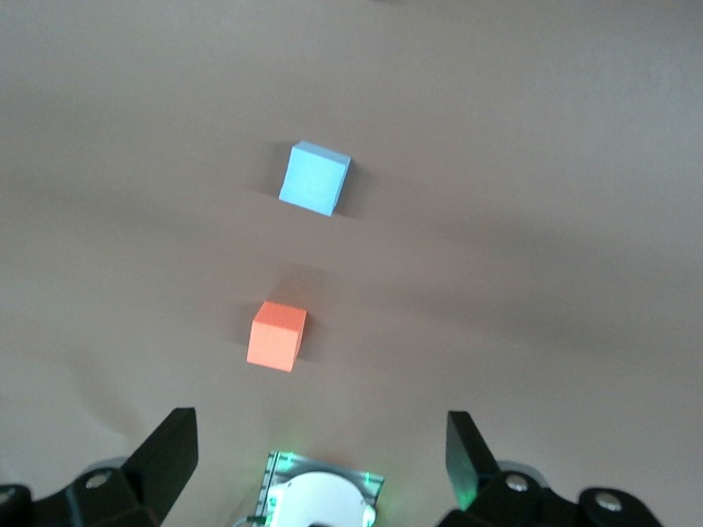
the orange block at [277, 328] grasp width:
6 cm.
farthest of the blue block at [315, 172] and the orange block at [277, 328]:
The orange block.
